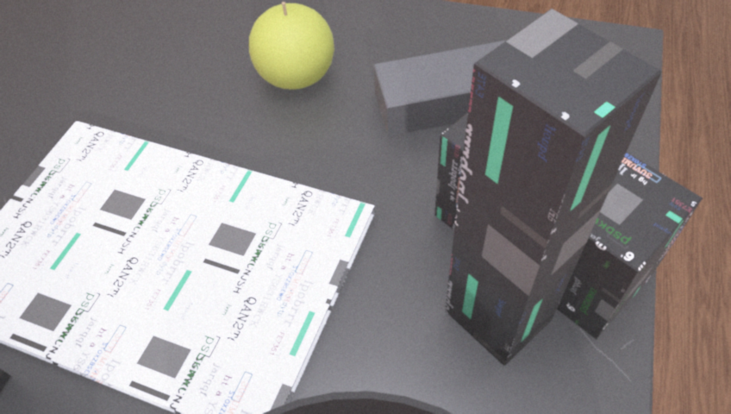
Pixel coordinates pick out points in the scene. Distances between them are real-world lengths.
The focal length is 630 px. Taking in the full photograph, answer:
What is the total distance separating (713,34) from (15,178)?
67.98 inches

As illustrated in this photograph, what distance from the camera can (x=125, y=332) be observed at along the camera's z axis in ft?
1.221

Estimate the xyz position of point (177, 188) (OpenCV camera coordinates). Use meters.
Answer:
(-0.128, -0.013, 0.432)

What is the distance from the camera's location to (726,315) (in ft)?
3.976

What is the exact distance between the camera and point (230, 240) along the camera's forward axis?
40.6 centimetres

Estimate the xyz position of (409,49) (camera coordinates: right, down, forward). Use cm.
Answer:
(3.5, -12.8, 51.4)

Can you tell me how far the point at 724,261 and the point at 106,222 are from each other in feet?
4.084

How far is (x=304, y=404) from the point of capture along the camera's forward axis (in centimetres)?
25.6

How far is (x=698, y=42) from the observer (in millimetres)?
1644

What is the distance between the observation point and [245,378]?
0.352 m

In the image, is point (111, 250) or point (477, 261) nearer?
point (477, 261)

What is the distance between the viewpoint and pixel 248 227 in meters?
0.411

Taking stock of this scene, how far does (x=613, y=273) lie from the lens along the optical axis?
12.36 inches

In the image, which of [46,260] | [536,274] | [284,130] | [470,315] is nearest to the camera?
[536,274]

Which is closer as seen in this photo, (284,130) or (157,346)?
(157,346)

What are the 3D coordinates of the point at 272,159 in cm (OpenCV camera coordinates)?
(-6.7, -3.4, 45.5)

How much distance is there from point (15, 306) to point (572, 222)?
32.8 centimetres

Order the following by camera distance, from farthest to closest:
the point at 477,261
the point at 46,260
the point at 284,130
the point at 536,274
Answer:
the point at 284,130, the point at 46,260, the point at 477,261, the point at 536,274

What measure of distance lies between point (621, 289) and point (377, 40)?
298 millimetres

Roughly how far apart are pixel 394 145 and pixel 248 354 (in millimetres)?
183

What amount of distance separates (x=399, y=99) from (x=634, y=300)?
0.199m

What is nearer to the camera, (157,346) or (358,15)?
(157,346)

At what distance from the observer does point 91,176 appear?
1.450 ft
